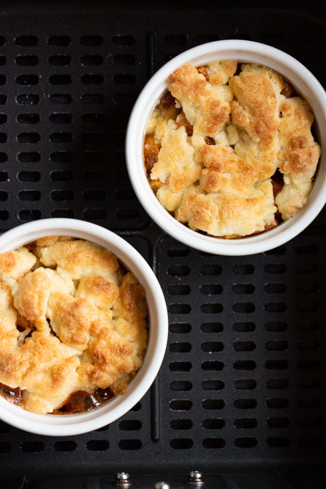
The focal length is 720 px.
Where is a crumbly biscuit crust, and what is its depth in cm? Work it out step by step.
Pixel: (232, 149)
Edge pixels: (216, 62), (247, 235)
Size in pixels = sqrt((247 - 216)^2 + (235 - 62)^2) = 176 px
True size: about 7.6 cm
Depth = focal length * true size / size in pixels = 720 * 7.6 / 176 = 31.1 cm
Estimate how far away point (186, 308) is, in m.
0.35
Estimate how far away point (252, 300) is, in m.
0.35
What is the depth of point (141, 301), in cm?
31.8
